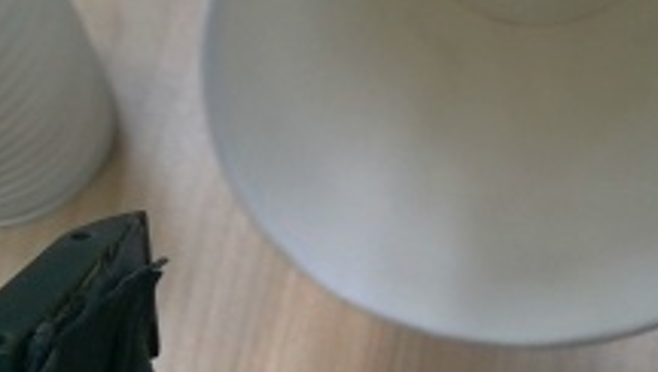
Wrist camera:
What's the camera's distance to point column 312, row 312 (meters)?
0.197 m

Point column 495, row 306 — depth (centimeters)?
9.8 cm

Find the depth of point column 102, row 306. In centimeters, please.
8.0 cm

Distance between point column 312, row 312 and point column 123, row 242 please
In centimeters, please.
11.3 cm

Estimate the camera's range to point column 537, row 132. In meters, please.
0.117 m

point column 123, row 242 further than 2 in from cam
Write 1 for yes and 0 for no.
1

